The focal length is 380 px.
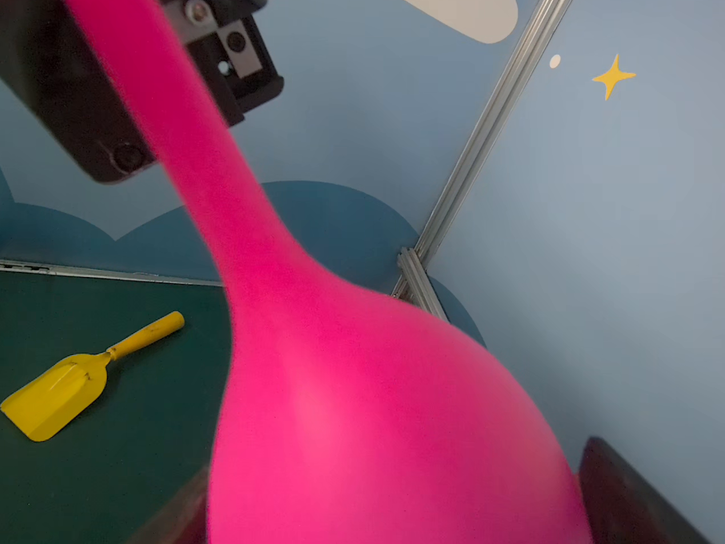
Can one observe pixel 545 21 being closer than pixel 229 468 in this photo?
No

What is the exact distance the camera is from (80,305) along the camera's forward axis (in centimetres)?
63.0

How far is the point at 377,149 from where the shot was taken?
2.281 feet

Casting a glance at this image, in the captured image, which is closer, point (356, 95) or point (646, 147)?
point (646, 147)

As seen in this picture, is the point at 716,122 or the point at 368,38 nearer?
the point at 716,122

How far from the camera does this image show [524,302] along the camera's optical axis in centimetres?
62.4

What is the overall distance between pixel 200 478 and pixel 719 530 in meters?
0.515

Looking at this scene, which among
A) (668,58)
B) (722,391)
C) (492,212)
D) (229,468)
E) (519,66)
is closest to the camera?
(229,468)

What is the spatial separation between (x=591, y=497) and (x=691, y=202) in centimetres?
47.7

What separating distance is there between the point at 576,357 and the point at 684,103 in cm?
33.3

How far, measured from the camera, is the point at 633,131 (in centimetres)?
47.6

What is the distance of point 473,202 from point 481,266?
13.3cm

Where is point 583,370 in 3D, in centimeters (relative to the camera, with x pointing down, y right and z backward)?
(12.7, 31.0, -51.5)

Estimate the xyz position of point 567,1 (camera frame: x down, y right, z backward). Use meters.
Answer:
(-0.413, 0.336, -0.575)

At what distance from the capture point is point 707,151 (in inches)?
15.47

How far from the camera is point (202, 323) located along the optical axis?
676 millimetres

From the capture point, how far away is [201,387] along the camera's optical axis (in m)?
0.592

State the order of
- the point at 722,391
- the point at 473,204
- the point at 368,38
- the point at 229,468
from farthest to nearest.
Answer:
the point at 473,204, the point at 368,38, the point at 722,391, the point at 229,468

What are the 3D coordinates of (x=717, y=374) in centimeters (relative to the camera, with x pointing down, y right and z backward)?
(10.0, 37.2, -37.0)

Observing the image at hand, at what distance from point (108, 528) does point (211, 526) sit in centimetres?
48.7

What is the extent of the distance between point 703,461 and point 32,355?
0.804 metres

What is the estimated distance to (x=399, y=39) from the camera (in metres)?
0.587

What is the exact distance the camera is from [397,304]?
74mm
